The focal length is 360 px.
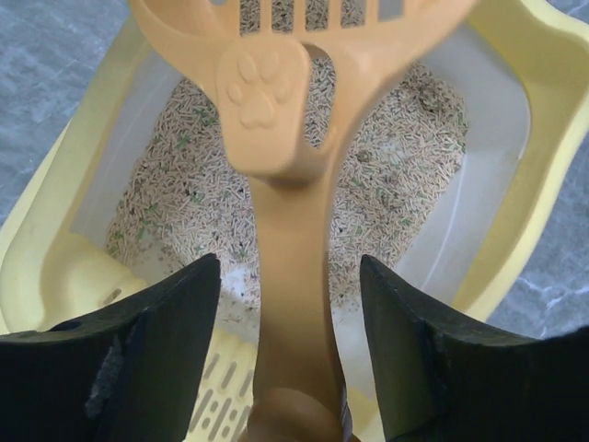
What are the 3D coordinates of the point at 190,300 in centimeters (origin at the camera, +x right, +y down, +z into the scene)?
(-3.4, 2.5, 11.1)

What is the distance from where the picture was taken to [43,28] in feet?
0.946

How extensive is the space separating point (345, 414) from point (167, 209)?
232 mm

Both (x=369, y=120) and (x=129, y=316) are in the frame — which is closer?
(x=129, y=316)

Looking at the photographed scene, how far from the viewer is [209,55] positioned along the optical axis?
84 millimetres

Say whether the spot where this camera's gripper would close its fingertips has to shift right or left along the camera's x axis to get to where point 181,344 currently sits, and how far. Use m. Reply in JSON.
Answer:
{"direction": "left", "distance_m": 0.029}

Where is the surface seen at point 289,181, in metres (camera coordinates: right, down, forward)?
(-0.003, -0.009, 0.086)

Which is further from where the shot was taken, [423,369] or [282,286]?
[282,286]

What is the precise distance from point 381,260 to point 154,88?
0.763 ft

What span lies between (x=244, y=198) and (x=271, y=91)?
0.230 m

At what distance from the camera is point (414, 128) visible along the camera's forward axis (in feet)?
1.101

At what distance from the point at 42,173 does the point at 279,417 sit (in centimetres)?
19.6

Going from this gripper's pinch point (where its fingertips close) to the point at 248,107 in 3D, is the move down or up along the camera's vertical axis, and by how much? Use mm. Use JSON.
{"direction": "up", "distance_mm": 41}

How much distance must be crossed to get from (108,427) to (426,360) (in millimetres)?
64

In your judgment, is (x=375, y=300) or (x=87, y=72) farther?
(x=87, y=72)

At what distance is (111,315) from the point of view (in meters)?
0.084

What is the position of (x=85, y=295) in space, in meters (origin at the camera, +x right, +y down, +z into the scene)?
(-0.123, 0.043, 0.204)

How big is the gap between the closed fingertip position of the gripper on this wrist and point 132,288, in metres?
0.122

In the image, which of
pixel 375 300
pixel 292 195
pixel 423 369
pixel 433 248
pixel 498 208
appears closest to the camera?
pixel 423 369

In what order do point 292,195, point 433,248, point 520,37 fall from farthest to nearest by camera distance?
point 433,248, point 520,37, point 292,195

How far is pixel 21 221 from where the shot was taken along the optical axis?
20.0cm

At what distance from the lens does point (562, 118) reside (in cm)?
22.2

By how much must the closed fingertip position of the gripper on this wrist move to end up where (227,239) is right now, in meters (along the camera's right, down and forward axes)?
(-0.056, -0.001, 0.152)

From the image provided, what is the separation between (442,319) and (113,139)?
244mm

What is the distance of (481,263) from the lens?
237 millimetres

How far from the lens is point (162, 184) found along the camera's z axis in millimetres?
293

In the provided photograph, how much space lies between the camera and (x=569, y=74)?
0.213m
